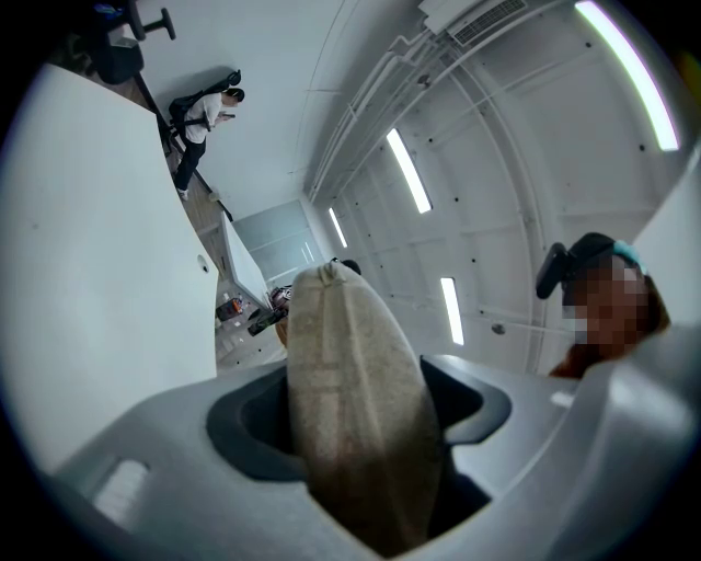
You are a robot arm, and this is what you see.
The spot at (482, 279) — depth?
1. 224 cm
2. 104 cm

1

Estimate the true distance between the spot at (230, 253) and the spot at (486, 260).
1. 487 cm
2. 292 cm
3. 105 cm
4. 175 cm

2

Depth to the spot at (471, 296), please.
1. 167 cm
2. 253 cm

2

How far does the camera sit from the spot at (230, 253)?
1. 120 cm
2. 77 cm
3. 50 cm

2

I'm checking: the spot at (291, 268) further than 900 cm from the camera?
1. Yes
2. No

2

